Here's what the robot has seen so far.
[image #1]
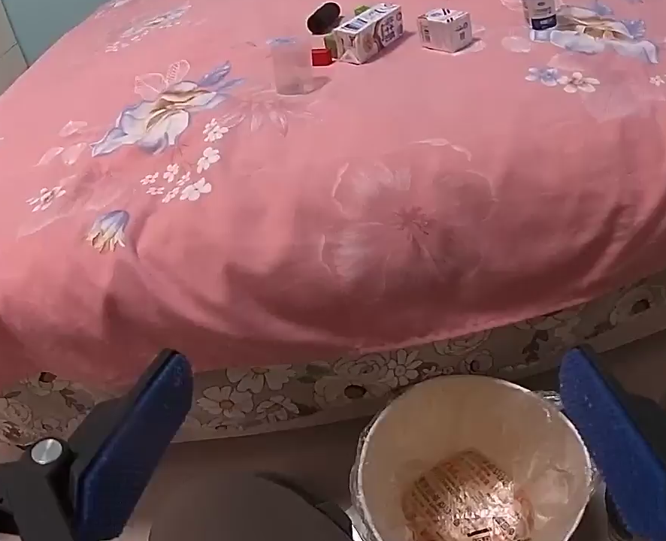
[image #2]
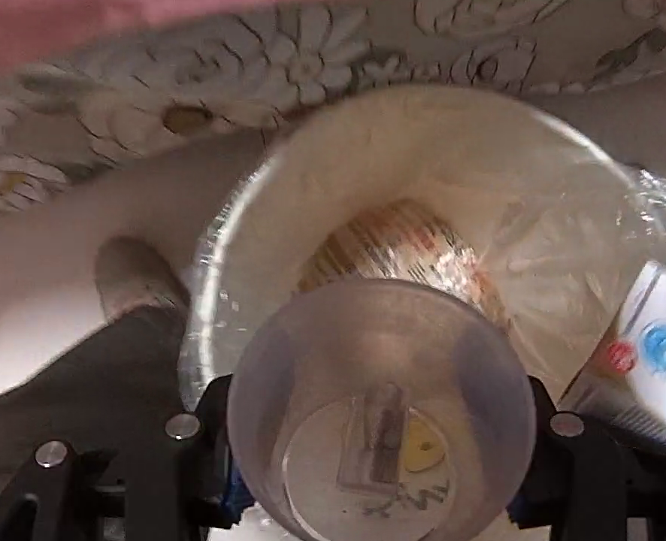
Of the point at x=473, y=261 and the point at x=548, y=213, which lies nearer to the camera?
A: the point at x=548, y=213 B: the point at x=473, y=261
A
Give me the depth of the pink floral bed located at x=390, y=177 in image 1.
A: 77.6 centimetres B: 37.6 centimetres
B
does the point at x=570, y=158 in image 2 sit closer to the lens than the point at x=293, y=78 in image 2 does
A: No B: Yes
A
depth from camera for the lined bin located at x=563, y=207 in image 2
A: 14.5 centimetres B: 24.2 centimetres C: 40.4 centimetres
B
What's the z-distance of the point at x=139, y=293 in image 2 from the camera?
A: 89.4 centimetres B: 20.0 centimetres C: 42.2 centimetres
C
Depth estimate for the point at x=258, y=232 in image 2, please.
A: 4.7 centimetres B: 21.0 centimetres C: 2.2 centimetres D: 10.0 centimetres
B
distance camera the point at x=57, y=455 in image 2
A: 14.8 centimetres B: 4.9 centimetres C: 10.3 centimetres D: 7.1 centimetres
D
